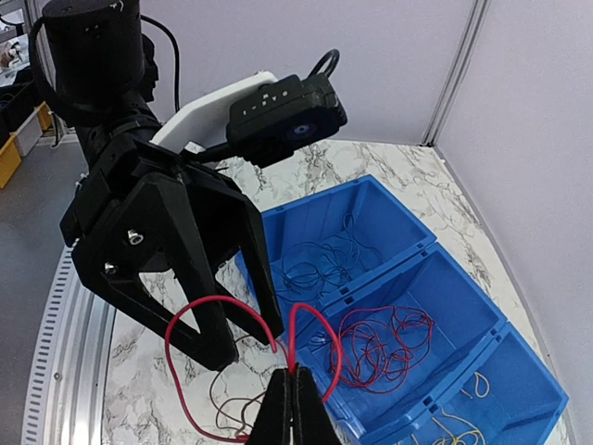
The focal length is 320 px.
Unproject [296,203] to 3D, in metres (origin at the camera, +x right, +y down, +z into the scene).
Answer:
(0.011, -0.023, 0.432)

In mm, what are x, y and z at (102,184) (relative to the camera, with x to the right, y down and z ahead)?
(-82, -16, 123)

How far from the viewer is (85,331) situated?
37.9 cm

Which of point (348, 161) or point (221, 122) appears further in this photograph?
point (348, 161)

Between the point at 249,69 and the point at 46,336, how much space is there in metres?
0.658

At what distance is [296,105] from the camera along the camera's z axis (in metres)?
0.130

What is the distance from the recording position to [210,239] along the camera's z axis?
0.190 metres

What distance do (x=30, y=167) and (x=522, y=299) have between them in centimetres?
112.5

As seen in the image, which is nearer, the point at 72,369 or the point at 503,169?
the point at 72,369

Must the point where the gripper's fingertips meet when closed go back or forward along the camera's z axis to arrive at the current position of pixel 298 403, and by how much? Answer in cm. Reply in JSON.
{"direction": "back", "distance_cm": 2.2}

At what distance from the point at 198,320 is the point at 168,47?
67.2 centimetres

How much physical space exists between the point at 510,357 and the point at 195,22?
31.89 inches

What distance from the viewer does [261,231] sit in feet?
0.616

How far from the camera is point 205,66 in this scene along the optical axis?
2.115 feet

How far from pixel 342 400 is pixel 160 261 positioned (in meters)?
0.262

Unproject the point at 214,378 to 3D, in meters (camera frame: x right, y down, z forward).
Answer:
(-0.095, 0.202, 0.367)

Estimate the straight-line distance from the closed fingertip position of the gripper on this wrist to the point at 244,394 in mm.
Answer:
317

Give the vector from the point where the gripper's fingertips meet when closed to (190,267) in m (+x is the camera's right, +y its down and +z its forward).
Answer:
(-0.039, -0.034, 0.024)

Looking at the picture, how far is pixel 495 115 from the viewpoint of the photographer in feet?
1.941

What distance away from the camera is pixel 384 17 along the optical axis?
0.596 metres

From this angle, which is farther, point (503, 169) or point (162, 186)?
point (503, 169)

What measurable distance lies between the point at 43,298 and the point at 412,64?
916 mm

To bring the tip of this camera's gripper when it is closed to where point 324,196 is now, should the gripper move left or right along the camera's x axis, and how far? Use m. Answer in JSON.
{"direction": "right", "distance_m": 0.050}

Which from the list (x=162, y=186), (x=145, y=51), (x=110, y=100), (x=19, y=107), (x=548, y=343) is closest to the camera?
(x=162, y=186)

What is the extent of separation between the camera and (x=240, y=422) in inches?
13.10

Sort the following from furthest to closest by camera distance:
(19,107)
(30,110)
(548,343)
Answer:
(30,110) > (19,107) > (548,343)

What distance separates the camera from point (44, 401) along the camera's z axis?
0.295 m
